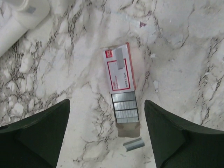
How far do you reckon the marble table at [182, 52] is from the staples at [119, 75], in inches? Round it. 4 in
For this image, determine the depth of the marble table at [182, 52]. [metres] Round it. 0.19 m
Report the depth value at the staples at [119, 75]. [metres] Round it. 0.19 m
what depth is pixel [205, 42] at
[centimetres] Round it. 18 cm
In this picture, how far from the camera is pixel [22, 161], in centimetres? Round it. 7 cm
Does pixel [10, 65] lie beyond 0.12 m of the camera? yes
